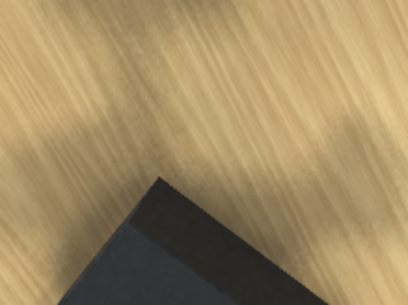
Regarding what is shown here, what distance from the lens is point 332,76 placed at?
265 millimetres

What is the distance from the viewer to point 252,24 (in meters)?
0.26

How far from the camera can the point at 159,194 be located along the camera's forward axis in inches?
10.46

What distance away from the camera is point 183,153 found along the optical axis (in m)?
0.28

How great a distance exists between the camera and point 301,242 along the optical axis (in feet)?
0.93

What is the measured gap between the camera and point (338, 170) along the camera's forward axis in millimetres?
274

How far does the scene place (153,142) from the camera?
0.919ft

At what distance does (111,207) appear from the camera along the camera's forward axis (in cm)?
28.9

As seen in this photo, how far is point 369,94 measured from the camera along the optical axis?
0.27 m
